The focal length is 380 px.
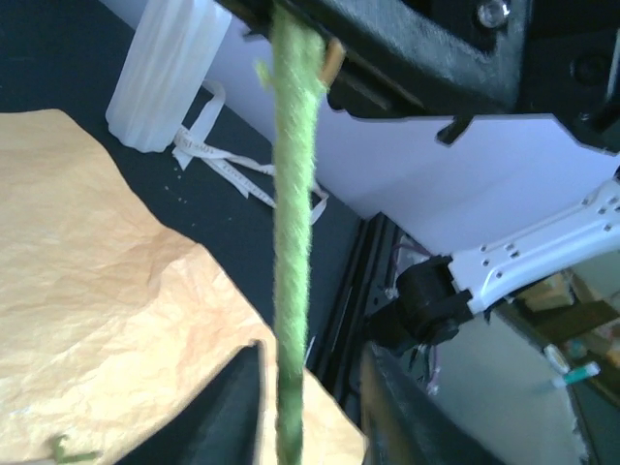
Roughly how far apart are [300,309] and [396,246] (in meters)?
0.650

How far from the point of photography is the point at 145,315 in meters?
0.339

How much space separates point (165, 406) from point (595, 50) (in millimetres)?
345

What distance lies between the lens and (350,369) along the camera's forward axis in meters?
0.456

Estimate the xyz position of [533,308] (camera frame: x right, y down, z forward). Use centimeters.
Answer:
(164.8, 54.8, 281.0)

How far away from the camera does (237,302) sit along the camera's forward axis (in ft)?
1.314

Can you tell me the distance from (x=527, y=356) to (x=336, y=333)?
508 mm

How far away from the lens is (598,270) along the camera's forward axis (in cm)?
266.4

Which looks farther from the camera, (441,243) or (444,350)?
(441,243)

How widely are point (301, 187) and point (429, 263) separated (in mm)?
401

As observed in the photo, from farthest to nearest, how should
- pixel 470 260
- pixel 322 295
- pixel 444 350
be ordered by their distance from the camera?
pixel 444 350
pixel 322 295
pixel 470 260

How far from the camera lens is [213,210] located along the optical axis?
0.486 metres

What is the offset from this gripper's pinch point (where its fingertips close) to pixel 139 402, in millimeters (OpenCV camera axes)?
(-138, 101, 206)

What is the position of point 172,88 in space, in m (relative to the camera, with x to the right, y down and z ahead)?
(-0.154, -0.162, 0.417)

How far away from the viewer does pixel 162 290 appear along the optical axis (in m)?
0.358

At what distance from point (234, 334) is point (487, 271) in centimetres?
27.4

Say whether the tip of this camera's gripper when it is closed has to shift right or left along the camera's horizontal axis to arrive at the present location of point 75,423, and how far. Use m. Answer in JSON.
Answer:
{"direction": "left", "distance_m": 0.170}

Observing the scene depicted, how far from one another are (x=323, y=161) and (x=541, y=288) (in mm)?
2600

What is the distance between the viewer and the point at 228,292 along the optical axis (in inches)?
15.73

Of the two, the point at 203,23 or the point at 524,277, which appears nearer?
the point at 203,23

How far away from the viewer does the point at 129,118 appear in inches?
17.34

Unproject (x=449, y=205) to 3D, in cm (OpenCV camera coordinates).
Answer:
(26.2, -5.6, 72.2)

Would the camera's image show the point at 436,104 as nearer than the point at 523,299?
Yes

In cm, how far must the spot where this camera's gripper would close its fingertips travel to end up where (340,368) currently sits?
37.6

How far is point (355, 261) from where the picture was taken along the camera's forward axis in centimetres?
61.1

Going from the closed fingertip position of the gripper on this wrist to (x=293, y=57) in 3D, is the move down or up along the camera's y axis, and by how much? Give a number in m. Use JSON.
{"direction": "up", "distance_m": 0.064}

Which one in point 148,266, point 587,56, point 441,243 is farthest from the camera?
point 441,243
